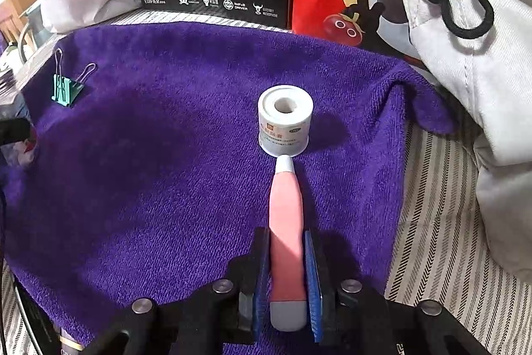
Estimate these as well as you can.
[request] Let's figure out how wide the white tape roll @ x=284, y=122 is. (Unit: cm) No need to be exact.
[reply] 3 centimeters
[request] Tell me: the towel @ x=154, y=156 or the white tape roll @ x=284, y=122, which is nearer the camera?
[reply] the white tape roll
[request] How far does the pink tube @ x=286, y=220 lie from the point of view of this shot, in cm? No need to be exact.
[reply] 12 centimeters
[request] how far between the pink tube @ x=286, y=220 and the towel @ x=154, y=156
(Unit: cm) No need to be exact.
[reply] 9 centimeters
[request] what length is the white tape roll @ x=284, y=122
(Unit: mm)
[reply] 39 millimeters
